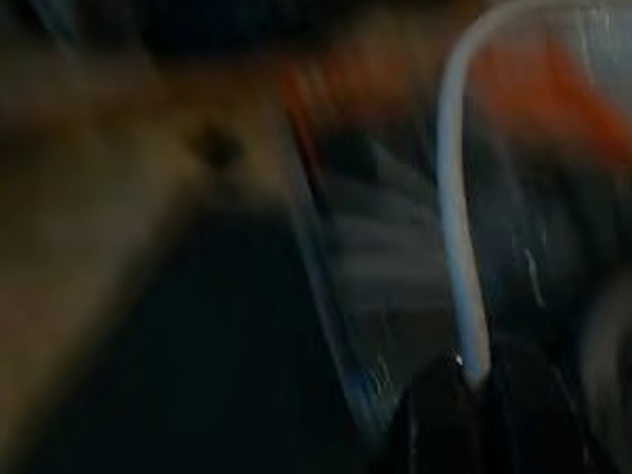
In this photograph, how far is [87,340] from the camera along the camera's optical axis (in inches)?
12.66

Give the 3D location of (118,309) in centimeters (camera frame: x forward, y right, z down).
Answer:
(32.6, -7.3, 2.7)

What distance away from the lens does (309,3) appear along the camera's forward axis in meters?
0.40

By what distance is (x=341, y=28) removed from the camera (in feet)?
1.30

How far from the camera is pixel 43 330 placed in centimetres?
33.3

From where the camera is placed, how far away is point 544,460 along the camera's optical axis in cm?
7.6

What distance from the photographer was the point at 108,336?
1.045 feet

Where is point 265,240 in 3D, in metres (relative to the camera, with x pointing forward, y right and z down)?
(0.322, -0.018, 0.001)

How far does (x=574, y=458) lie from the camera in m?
0.08

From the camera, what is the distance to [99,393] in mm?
302

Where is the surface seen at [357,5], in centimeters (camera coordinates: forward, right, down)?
(39.3, 2.0, -10.7)

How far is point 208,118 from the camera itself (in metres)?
0.39
